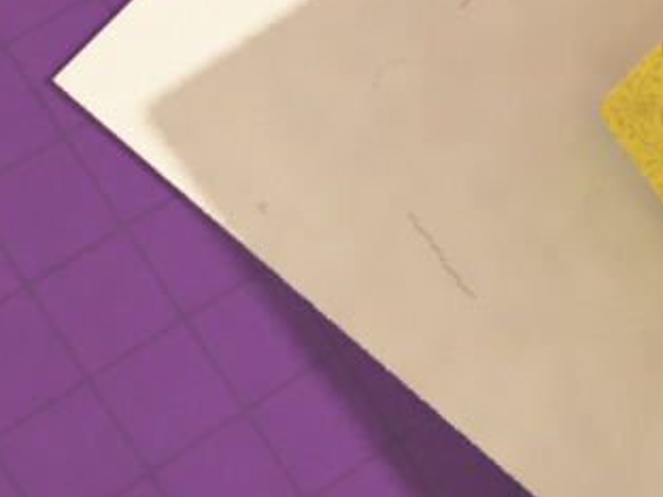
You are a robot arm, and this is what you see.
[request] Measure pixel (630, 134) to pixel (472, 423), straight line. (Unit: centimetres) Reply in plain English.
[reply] About 4.7 cm.
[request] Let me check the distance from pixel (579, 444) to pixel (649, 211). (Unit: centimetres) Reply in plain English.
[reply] Close to 3.6 cm.
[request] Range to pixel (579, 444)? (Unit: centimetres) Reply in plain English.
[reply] Around 20.3 cm.
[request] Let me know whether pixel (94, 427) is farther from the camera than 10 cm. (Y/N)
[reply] Y
